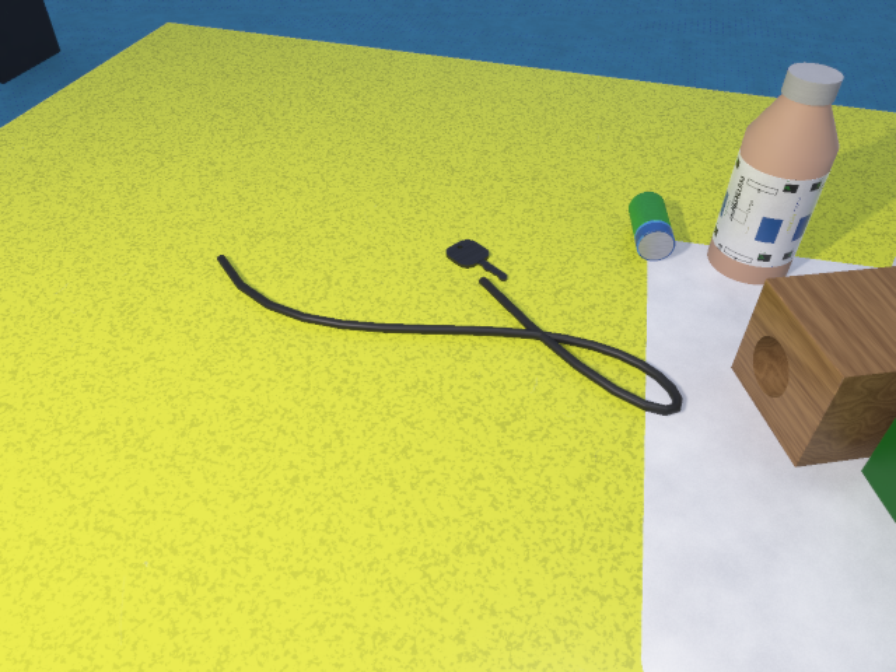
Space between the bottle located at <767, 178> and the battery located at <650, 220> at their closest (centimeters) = 2.7
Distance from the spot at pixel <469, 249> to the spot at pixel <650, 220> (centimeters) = 12.6
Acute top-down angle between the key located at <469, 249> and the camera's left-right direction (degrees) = 49
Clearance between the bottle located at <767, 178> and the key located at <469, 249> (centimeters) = 14.4
